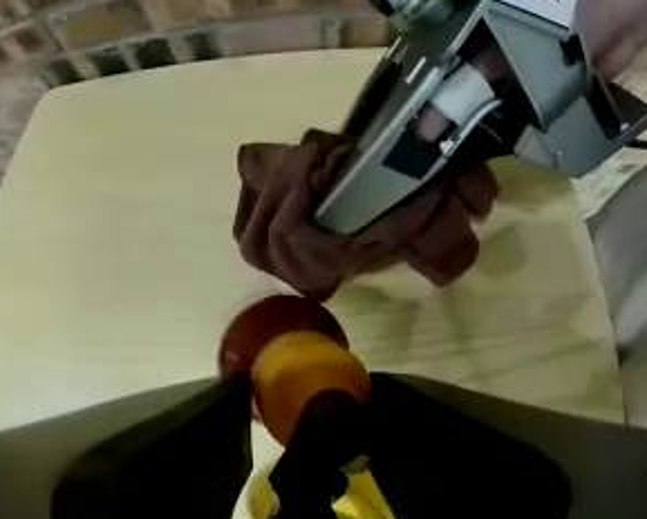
(1) Tell which is farther away: the bottle at pixel (307, 376) or the counter at pixel (101, 256).
Solution: Comparing the counter at pixel (101, 256) and the bottle at pixel (307, 376), the more distant object is the counter.
(2) what's the real distance the bottle at pixel (307, 376) to the spot at (220, 189)
Answer in millimeters.
Solution: Taking depth into account, the bottle at pixel (307, 376) and the spot at (220, 189) are 232 mm apart.
(3) What's the depth of the spot at (177, 86) in this frame, in millimeters?
Solution: The z-distance from the camera to the spot at (177, 86) is 327 mm.
